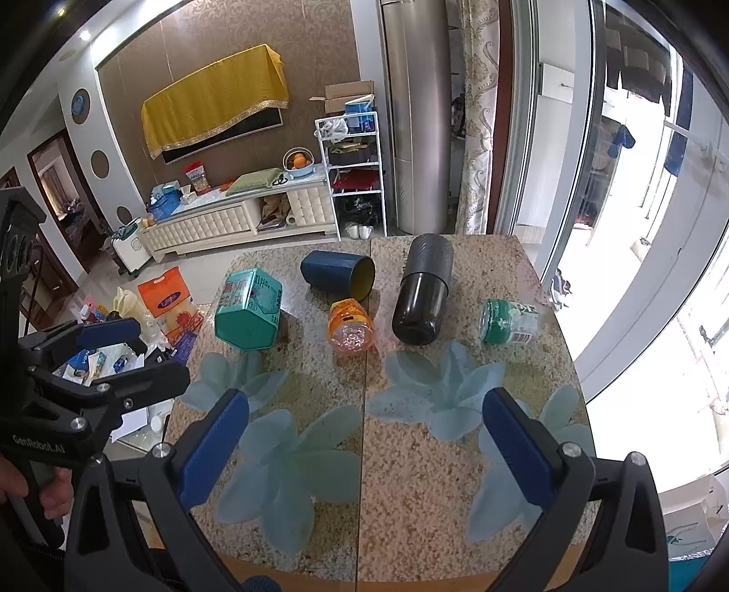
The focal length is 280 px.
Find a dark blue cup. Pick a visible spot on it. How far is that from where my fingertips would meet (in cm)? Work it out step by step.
Where the fingertips would meet: pixel (369, 387), depth: about 12.9 cm
Dark blue cup: pixel (342, 276), depth: about 42.5 cm
Ahead = object depth - fingertip depth = 42.5 - 12.9 = 29.6 cm
Right of the fingertips: about -3.8 cm
Down from the fingertips: about -8.8 cm
Total distance = sqrt(ahead^2 + right^2 + down^2) = sqrt(29.6^2 + (-3.8)^2 + (-8.8)^2) = 31.1 cm
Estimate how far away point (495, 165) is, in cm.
129.5
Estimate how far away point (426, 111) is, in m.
1.147
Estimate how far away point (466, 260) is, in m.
0.513
